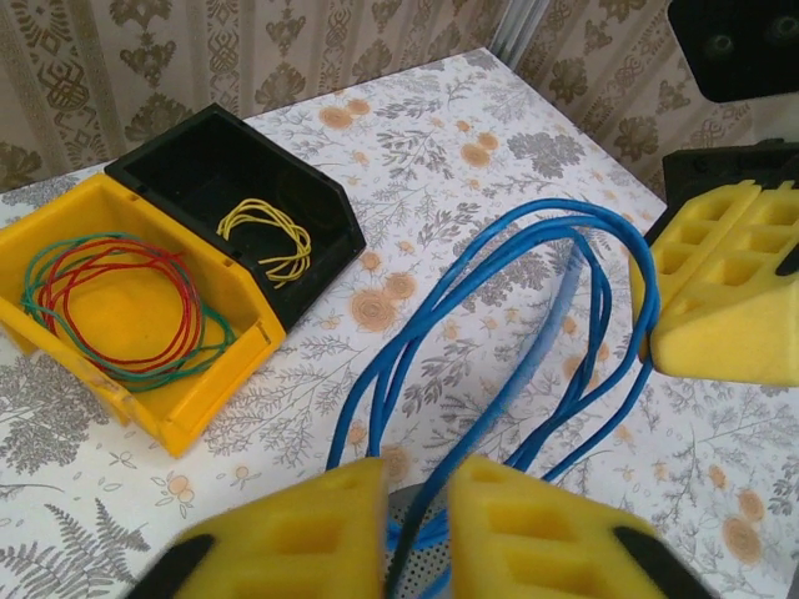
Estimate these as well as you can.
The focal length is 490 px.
**Question:** Would the yellow bin @ (126, 315) have to shift to the right or to the left to be centred horizontally in the shot?
**Answer:** right

**Question:** Should the adjoining black bin @ (212, 162) be moved right or left so that it lands in the horizontal middle of the photo?
**Answer:** right

**Question:** When the adjoining black bin @ (212, 162) is moved to the yellow bin @ (126, 315), is the motion up or down in the image?
**Answer:** down

